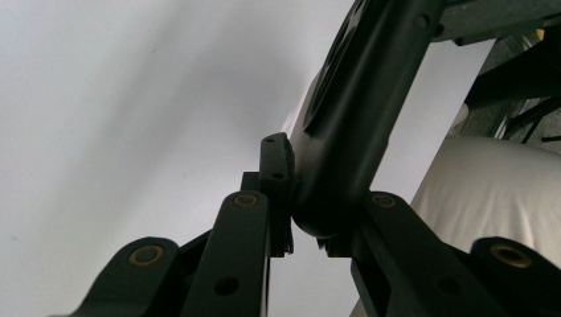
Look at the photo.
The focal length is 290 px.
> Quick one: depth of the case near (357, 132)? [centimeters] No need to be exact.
Approximately 7 cm.
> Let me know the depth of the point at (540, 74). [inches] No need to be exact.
Estimated at 15 in.
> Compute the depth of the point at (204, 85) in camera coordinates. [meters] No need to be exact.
It's 0.21 m away.
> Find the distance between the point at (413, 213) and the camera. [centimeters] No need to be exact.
It's about 7 cm away.
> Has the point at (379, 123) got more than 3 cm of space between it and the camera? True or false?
true
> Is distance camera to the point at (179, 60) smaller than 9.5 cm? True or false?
false
